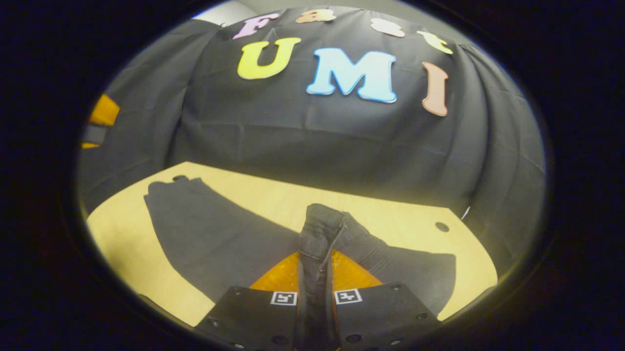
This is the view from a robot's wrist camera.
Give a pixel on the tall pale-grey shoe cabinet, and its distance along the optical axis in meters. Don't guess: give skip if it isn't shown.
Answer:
skip
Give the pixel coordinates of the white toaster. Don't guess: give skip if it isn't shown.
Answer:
skip
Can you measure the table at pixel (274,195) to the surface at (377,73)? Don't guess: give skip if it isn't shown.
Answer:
0.665 meters
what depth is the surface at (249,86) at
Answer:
0.563 meters
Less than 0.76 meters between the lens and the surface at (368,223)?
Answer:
yep
